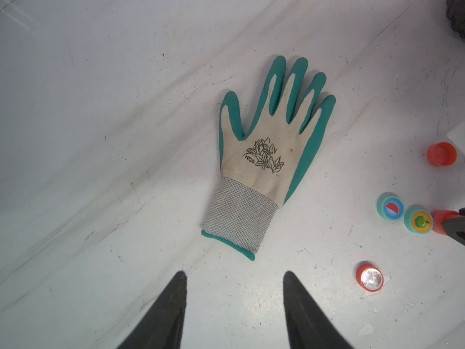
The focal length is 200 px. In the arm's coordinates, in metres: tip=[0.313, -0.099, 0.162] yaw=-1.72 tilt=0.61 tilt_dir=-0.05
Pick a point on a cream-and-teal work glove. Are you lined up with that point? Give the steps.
Cream-and-teal work glove: pixel (266, 151)
Going straight down, the gripper lands at: (245, 234)
Gap right in the picture ≈ 0.027 m
Gap up in the picture ≈ 0.091 m
Picture right, in the arm's axes = (cos(yaw), sin(yaw)) = (cos(-1.72), sin(-1.72)) = (-0.149, -0.989)
Picture up, in the arm's axes = (-sin(yaw), cos(yaw)) = (0.989, -0.149)
Move = gap right · picture right + gap up · picture up = 0.027 · (-0.149, -0.989) + 0.091 · (0.989, -0.149) = (0.086, -0.040) m
Target = tip + move = (0.313, -0.099) + (0.086, -0.040) = (0.399, -0.139) m
Length of the move = √(0.086² + (-0.040)²) = 0.095 m
Lined up (within 0.02 m)? 0.095 ≥ 0.02, so no
